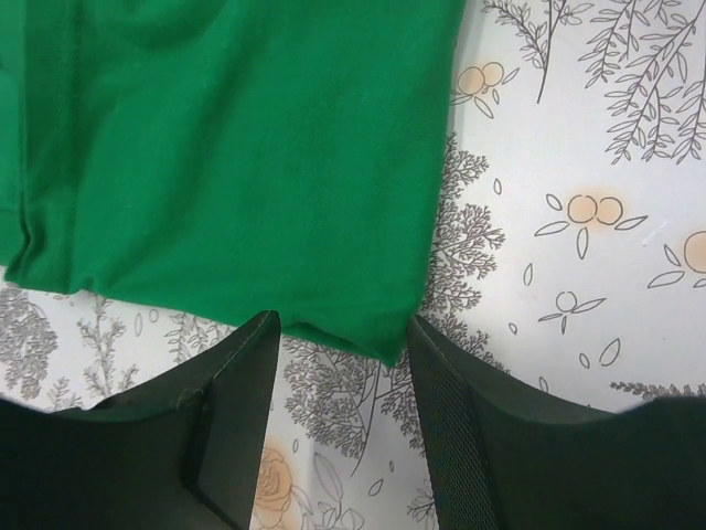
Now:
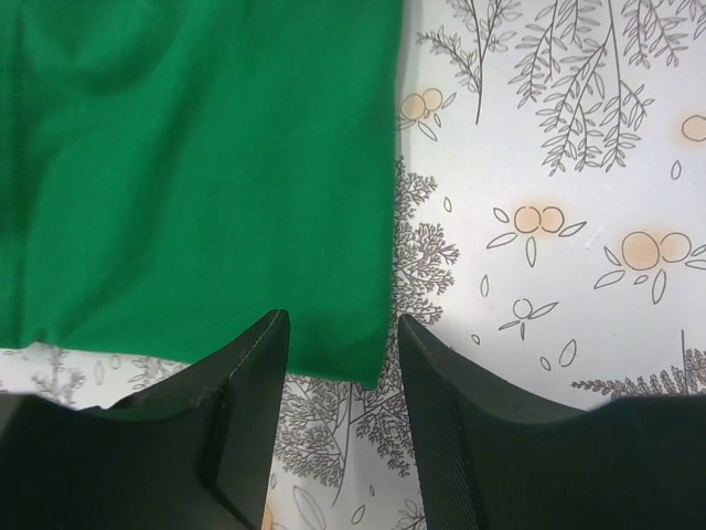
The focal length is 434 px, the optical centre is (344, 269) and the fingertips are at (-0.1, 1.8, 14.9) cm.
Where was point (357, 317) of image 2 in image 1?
[390, 293]
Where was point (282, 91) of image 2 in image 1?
[336, 56]
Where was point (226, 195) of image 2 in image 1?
[271, 160]
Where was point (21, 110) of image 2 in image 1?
[78, 64]
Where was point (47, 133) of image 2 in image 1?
[102, 87]
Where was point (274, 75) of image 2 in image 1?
[329, 39]
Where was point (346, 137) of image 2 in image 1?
[398, 109]
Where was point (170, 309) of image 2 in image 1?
[208, 269]
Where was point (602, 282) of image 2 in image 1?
[658, 281]
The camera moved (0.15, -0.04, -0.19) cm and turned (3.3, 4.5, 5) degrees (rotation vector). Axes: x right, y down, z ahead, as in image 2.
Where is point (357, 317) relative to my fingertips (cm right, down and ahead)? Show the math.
Match in image 1: (390, 293)
Lens distortion: small
With the camera's turn undone = (390, 293) rotated by (-3.3, -4.5, -5) degrees = (359, 315)
Parallax in x = 359 - 357 = 2 px, too small to triangulate
Depth ≈ 16.7 cm
Right of the camera = (x - centre x) * depth / focal length = (357 - 344) * 16.7 / 434 = 0.5 cm
Down from the camera = (y - centre y) * depth / focal length = (317 - 269) * 16.7 / 434 = 1.8 cm
Offset = (right, down, depth) - fingertips = (0.5, 1.8, 16.7) - (-0.1, 1.8, 14.9) = (0.6, 0.0, 1.8) cm
Would the fingertips close on that exact spot? maybe
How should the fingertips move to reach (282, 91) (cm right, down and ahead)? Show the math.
Match in image 1: (336, 56)
Lens distortion: small
With the camera's turn undone = (336, 56) rotated by (-3.3, -4.5, -5) degrees = (285, 88)
Parallax in x = 285 - 282 = 3 px, too small to triangulate
Depth ≈ 17.0 cm
Right of the camera = (x - centre x) * depth / focal length = (282 - 344) * 17.0 / 434 = -2.4 cm
Down from the camera = (y - centre y) * depth / focal length = (91 - 269) * 17.0 / 434 = -7.0 cm
Offset = (right, down, depth) - fingertips = (-2.4, -7.0, 17.0) - (-0.1, 1.8, 14.9) = (-2.3, -8.8, 2.1) cm
Would the fingertips close on that exact spot? no
